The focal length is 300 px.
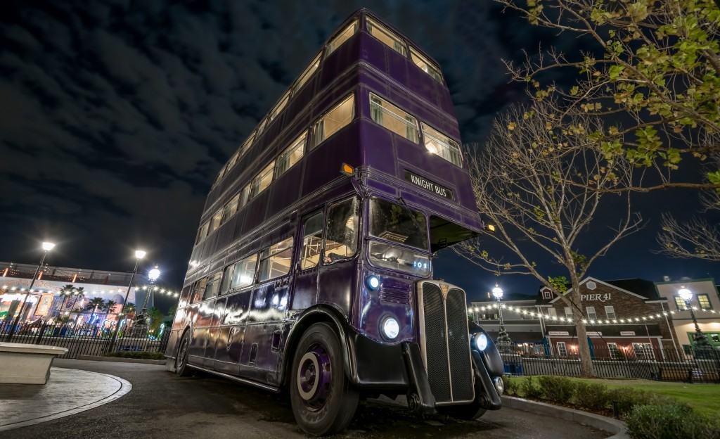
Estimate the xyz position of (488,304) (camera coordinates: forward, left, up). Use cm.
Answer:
(4625, -1970, -1301)

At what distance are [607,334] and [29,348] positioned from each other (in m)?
43.3

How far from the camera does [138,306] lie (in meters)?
55.1

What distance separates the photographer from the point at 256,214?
25.9ft

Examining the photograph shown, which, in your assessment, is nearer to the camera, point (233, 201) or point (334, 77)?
point (334, 77)

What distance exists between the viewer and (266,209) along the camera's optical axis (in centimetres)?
737

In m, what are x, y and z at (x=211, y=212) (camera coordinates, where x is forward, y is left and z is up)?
(12.68, 6.23, 0.28)

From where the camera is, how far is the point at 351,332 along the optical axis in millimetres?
3648

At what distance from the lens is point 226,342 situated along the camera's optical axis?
693 centimetres

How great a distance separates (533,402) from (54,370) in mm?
11804

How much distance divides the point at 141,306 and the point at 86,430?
6596cm

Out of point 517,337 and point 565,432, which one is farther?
point 517,337

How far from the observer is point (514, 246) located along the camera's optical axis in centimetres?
1294

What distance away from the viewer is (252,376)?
216 inches

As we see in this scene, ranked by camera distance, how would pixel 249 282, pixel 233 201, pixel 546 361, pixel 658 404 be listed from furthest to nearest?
pixel 546 361
pixel 233 201
pixel 249 282
pixel 658 404

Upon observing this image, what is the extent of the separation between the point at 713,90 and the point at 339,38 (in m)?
7.24

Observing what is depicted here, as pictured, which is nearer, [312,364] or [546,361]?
[312,364]

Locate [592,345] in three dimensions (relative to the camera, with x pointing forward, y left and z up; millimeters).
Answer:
(31812, -24545, -13256)

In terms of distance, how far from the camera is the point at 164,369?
11.0m

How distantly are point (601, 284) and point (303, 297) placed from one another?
42.0 meters

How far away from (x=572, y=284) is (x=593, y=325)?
1109 inches

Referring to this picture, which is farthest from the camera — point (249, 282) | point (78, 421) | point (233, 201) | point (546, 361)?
point (546, 361)

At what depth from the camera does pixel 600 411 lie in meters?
5.45
